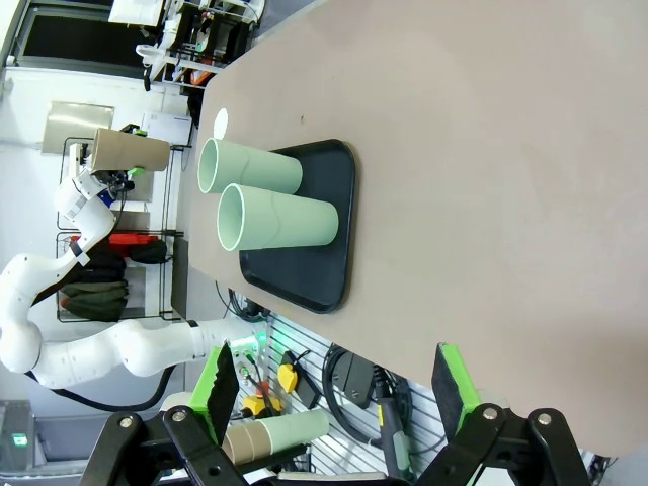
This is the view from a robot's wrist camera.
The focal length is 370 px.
(1) How much is the width of the cup @ (257, 218) in cm? A rough figure will do.
Solution: I'd say 7 cm.
(2) How big is the cup @ (257, 218) along its longest side in cm? A rough figure will do.
Solution: It measures roughly 17 cm.
(3) Which is closer to where the photo was taken from, the cup @ (257, 218) or the black tray?
Solution: Should be the cup.
